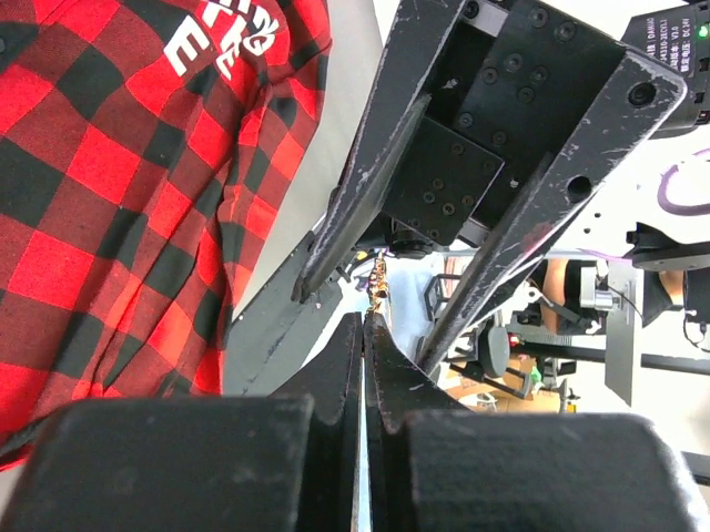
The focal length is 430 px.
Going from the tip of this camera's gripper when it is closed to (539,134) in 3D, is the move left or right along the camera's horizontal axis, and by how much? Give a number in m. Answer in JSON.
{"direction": "right", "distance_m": 0.066}

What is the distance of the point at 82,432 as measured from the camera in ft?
0.107

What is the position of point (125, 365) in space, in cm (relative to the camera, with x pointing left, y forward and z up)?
(17.1, 31.3, -7.2)

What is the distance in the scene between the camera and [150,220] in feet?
1.082

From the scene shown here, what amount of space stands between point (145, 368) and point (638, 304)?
97.0cm

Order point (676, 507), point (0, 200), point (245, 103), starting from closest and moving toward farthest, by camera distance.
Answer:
1. point (676, 507)
2. point (0, 200)
3. point (245, 103)

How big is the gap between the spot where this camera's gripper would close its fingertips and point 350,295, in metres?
0.462

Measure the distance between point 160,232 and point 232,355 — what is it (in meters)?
0.139

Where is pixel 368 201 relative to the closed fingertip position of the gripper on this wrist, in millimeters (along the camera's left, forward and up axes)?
(-2, 10, 43)

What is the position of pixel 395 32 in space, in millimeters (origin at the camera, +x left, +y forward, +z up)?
(-12, 148, 80)

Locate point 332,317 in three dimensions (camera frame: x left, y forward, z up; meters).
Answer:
(0.037, 0.571, -0.067)

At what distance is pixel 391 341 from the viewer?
11.2cm

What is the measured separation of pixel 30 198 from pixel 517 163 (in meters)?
0.275

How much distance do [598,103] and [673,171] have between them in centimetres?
26.8

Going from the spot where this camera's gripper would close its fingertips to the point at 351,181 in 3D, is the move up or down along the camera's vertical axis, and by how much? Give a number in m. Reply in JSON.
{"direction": "up", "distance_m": 0.048}

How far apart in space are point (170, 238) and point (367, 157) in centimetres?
25.1

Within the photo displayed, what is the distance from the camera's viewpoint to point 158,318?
13.18 inches

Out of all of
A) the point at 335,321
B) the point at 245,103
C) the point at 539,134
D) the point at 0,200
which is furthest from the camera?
the point at 335,321

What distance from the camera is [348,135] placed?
23.71 inches

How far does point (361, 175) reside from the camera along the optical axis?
0.480 feet

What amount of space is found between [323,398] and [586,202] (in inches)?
4.57

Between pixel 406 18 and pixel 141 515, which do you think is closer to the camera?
pixel 141 515

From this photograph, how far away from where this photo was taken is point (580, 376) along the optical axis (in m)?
4.350

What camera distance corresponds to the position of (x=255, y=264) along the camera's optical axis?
427 millimetres

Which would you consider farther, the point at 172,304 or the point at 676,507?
the point at 172,304

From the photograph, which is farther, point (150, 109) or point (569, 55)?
point (150, 109)

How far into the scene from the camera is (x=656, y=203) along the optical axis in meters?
0.353
